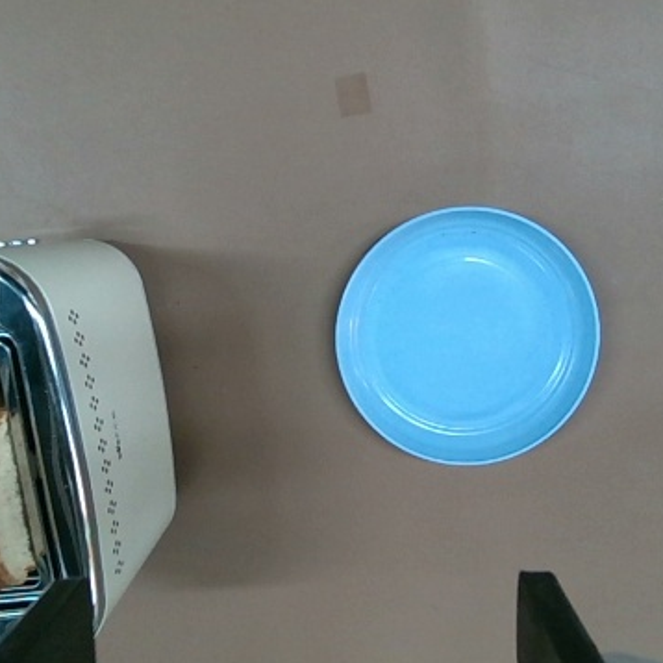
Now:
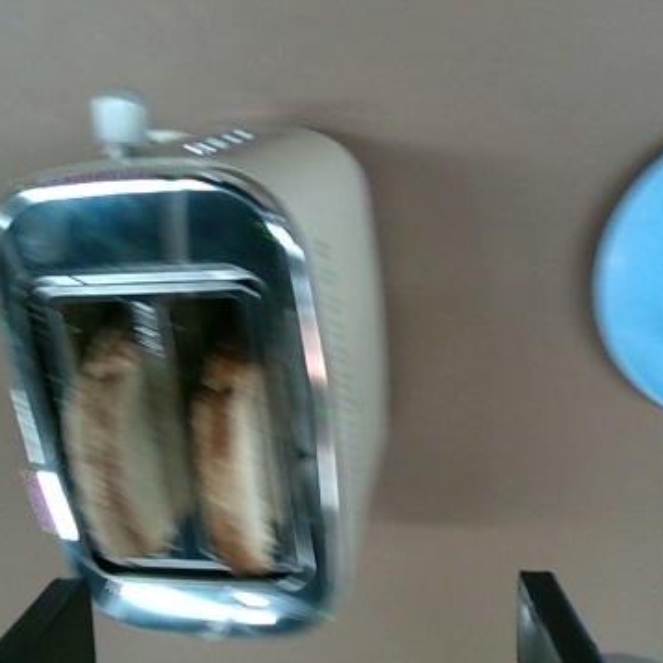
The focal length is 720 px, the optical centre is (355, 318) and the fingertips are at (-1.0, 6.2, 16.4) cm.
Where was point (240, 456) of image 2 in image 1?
out of view
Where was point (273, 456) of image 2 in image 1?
[30, 489]
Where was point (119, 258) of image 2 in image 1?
out of view
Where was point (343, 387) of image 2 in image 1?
[93, 428]
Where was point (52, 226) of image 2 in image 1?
out of view
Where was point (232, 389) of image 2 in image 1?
out of view
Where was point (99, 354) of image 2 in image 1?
out of view
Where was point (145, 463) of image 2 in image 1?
out of view
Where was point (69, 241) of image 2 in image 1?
out of view
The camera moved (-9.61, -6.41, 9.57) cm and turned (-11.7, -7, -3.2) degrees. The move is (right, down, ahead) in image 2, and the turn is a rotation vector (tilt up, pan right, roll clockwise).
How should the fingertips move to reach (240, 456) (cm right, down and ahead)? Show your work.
Match in image 1: out of view, so can't triangulate
Depth by eye ≈ 30.9 cm
Right of the camera = (x − centre x) × depth ÷ focal length = (240 − 355) × 30.9 ÷ 720 = -4.9 cm
Down from the camera = (y − centre y) × depth ÷ focal length = (456 − 318) × 30.9 ÷ 720 = 5.9 cm
Offset = (right, down, depth) − fingertips = (-4.9, 5.9, 30.9) − (-1.0, 6.2, 16.4) = (-3.9, -0.3, 14.5) cm
If I closed now, would that point be between the fingertips? no
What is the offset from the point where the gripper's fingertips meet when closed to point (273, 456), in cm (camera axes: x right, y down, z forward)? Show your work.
Match in image 1: (30, 489)
Lens distortion: small
Without the rotation = (30, 489) rotated by (11.7, 7, 3.2) degrees = (133, 320)
Shift in x = 133 − 273 = -140 px
Pixels from centre = 133 − 355 = -222 px
Depth = (focal length × move right − pixels from centre × move ahead) ÷ shift = (720 × (-9.61) − (-222) × 9.57) ÷ (-140) = (-6919.2 − (-2124.54)) ÷ (-140) = -4794.66 ÷ (-140) = 34.2 cm
Right of the camera = (x − centre x) × depth ÷ focal length = (273 − 355) × 34.2 ÷ 720 = -3.9 cm
Down from the camera = (y − centre y) × depth ÷ focal length = (456 − 318) × 34.2 ÷ 720 = 6.6 cm
Offset = (right, down, depth) − fingertips = (-3.9, 6.6, 34.2) − (-1.0, 6.2, 16.4) = (-2.9, 0.4, 17.8) cm
If I closed now, would that point be between the fingertips? no
